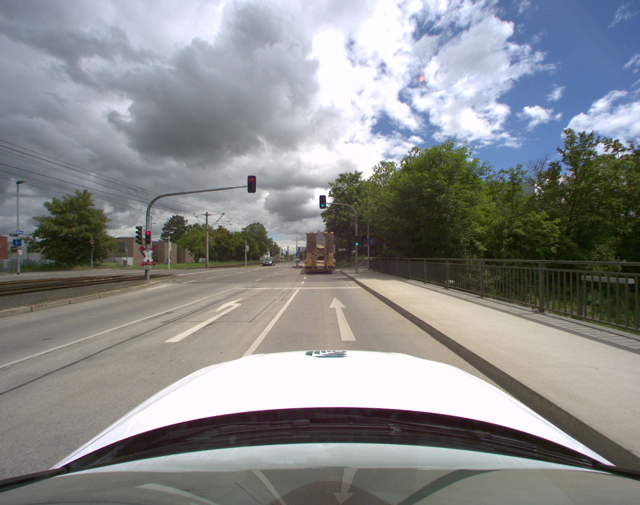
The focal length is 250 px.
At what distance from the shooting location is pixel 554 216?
57.6 feet

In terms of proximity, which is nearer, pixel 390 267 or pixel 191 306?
pixel 191 306

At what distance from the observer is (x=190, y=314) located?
6.86 metres

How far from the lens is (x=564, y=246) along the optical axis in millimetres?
16978

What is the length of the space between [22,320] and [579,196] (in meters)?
32.6

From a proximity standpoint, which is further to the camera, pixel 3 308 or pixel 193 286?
pixel 193 286

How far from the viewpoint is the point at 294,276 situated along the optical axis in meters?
19.0

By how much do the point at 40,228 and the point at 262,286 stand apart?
99.5ft

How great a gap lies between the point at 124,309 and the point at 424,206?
15901mm

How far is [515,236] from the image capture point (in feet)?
63.7

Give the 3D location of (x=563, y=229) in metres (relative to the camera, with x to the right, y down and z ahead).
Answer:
(16.65, -1.51, 16.94)

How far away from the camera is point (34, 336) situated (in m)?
5.12

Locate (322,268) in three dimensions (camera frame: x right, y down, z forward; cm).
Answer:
(24, 131, 2070)

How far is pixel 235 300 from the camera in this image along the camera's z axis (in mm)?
8886

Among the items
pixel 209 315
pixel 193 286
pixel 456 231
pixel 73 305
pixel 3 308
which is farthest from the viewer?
pixel 456 231

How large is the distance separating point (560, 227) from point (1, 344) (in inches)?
1016

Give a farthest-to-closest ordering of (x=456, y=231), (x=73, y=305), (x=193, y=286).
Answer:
(x=456, y=231)
(x=193, y=286)
(x=73, y=305)

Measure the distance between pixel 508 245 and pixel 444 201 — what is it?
32.8 feet

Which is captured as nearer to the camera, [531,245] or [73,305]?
[73,305]

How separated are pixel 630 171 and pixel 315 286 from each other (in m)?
23.7

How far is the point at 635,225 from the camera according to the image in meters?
20.1

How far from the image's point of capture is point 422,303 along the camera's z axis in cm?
703

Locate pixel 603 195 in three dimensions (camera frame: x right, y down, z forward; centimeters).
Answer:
(1983, -390, 1736)
